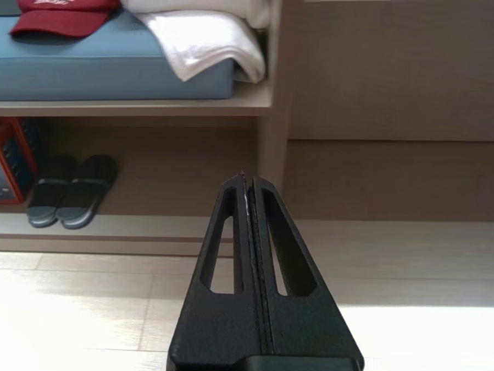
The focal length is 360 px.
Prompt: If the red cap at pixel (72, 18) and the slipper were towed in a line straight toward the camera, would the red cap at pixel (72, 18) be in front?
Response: yes

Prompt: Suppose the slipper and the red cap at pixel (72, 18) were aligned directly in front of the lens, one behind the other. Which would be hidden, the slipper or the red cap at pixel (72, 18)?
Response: the slipper

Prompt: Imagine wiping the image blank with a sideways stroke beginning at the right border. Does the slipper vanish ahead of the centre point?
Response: no

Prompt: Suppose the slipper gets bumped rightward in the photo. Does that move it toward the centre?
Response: yes

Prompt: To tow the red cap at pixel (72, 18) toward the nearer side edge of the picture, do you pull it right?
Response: no

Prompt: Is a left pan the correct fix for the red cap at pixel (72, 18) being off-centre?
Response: yes

